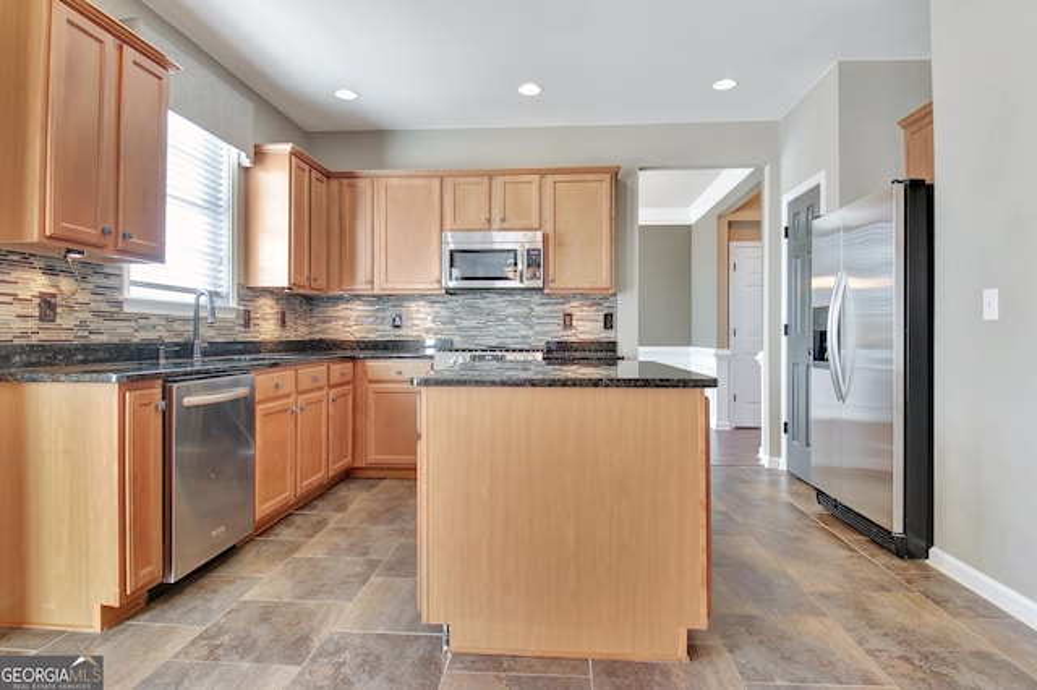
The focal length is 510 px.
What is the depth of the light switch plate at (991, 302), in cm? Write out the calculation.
Edge pixels: (990, 287), (990, 321)
Actual size ≈ 13.2 cm
Size in pixels = 321 - 287 = 34 px
Depth = focal length × actual size / size in pixels = 510 × 13.2 / 34 = 198.0 cm
